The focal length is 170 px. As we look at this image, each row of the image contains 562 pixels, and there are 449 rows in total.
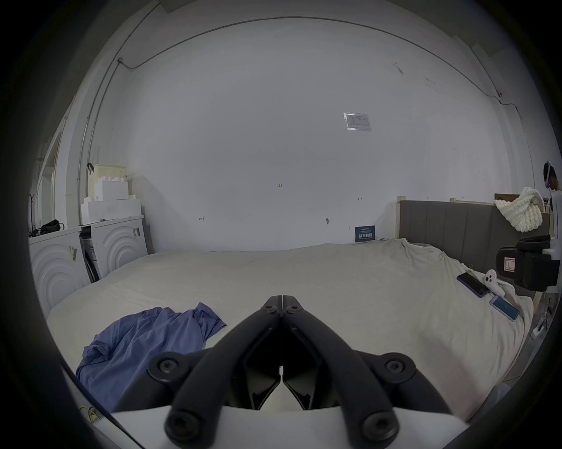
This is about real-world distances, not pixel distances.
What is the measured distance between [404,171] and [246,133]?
4.390 feet

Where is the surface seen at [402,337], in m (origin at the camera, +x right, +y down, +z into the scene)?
(0.303, 0.282, 0.277)

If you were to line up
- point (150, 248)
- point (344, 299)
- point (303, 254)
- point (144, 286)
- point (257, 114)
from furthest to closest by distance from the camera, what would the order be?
1. point (150, 248)
2. point (257, 114)
3. point (303, 254)
4. point (144, 286)
5. point (344, 299)

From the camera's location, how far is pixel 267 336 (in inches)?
2.83

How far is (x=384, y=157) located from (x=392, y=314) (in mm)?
1208

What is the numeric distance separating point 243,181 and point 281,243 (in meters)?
0.552

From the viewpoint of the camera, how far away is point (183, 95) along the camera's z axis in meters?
1.085

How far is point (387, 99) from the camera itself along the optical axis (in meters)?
1.017

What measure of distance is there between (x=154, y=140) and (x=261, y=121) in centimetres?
107.7

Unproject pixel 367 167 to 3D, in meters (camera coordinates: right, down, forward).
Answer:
(0.670, -0.450, 1.129)

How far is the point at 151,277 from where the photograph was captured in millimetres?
666

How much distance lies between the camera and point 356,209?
1.180 m

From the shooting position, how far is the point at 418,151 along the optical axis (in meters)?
1.070

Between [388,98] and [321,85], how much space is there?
65.1 cm

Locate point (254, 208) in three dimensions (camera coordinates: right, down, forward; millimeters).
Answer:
(-202, -125, 1215)

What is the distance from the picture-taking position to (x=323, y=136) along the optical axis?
1115 millimetres

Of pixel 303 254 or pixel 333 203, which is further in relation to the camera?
pixel 333 203

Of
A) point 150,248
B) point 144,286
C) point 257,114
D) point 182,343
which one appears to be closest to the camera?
point 182,343

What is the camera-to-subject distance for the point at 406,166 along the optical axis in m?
1.101

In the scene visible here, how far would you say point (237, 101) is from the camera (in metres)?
1.091

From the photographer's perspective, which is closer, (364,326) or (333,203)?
(364,326)

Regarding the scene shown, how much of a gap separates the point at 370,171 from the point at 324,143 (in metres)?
0.420

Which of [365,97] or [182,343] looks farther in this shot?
[365,97]
